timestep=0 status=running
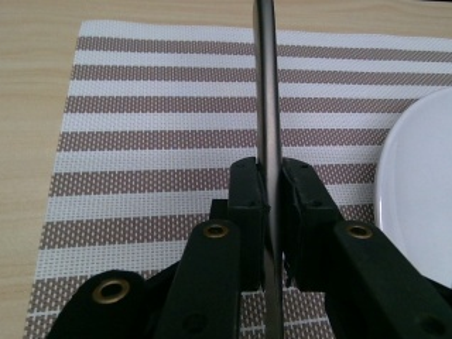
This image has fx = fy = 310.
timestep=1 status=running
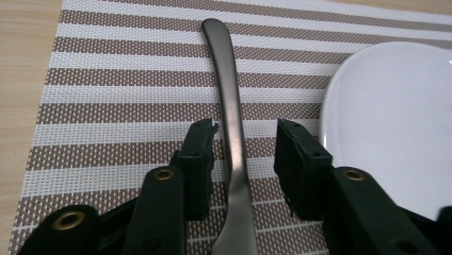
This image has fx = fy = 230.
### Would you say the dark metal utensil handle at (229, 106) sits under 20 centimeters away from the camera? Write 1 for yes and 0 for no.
1

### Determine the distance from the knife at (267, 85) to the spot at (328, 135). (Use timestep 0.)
around 8.2 centimeters

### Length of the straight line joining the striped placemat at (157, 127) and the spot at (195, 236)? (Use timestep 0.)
around 9.8 centimeters

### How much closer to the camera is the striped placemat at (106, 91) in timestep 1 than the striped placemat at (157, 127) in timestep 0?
3.3 centimeters

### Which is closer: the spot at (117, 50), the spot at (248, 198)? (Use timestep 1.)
the spot at (248, 198)

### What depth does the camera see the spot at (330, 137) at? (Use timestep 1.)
around 11.9 centimeters

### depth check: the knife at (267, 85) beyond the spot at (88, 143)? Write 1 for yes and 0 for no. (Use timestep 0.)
0

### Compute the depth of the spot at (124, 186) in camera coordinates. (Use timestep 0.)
around 14.0 centimeters

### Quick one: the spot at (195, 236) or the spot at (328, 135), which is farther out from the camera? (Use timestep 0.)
the spot at (328, 135)

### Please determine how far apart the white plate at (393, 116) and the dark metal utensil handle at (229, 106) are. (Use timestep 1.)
around 10.9 centimeters

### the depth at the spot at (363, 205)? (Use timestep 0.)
around 14.5 centimeters

